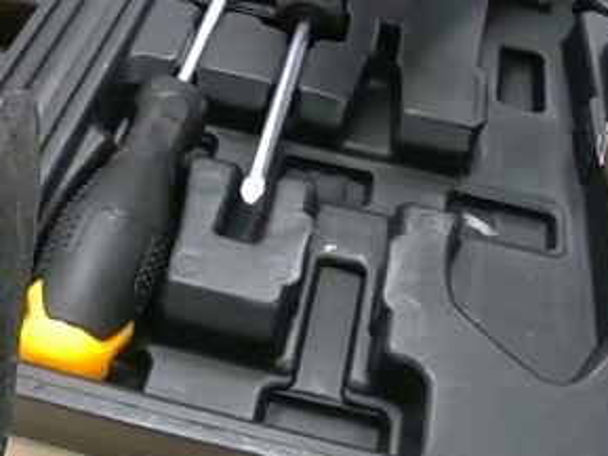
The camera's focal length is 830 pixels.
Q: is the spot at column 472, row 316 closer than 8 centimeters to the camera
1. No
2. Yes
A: 1. No
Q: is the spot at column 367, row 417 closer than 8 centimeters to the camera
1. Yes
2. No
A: 2. No
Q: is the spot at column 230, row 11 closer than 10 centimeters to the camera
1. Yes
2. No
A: 2. No
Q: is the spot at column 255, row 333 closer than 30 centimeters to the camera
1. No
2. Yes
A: 2. Yes
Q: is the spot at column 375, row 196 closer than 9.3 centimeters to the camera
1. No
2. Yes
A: 1. No
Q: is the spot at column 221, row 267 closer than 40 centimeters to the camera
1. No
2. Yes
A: 2. Yes
